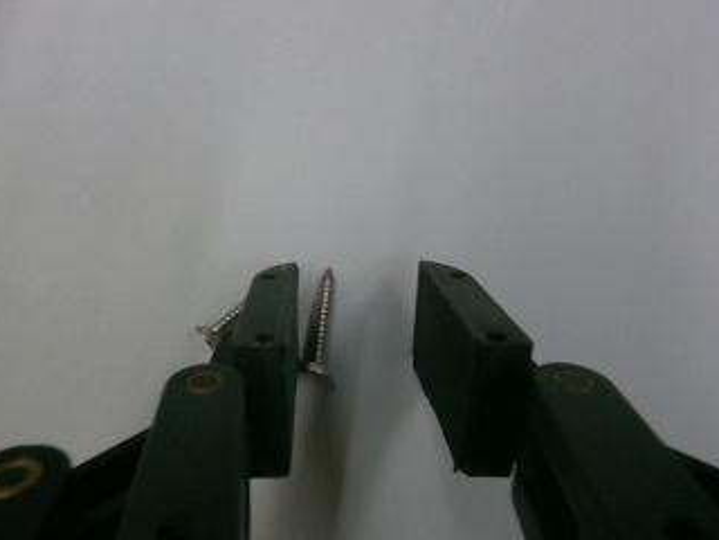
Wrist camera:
The depth offset of pixel (522, 124) relative to pixel (279, 370) is 6 cm.
Of the pair pixel (542, 406) and pixel (432, 127), the one farther out is pixel (432, 127).
The actual distance between pixel (542, 406) and pixel (171, 205) is close to 9 cm.
The straight-line distance between pixel (335, 363) and pixel (279, 370) is 4 cm.
